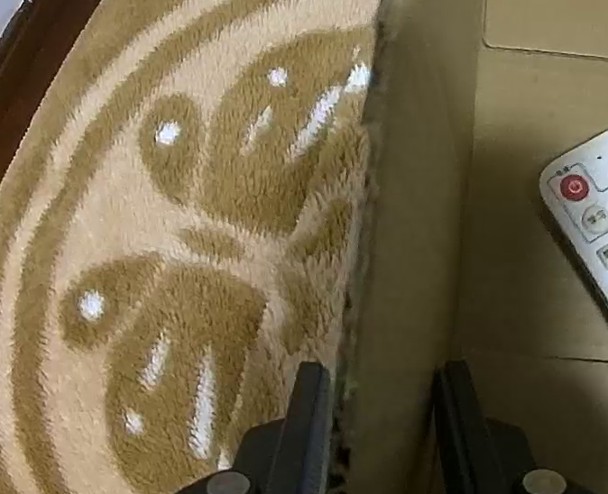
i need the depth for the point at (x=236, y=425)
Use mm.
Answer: 183 mm
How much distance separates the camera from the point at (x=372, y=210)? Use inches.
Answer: 2.5 in
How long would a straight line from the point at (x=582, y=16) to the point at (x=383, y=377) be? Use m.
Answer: 0.154 m
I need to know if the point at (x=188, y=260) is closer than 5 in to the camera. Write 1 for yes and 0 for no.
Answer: 0
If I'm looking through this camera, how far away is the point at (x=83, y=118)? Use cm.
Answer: 25.0 cm
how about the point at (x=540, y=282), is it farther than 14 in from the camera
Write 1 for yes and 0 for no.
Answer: 0
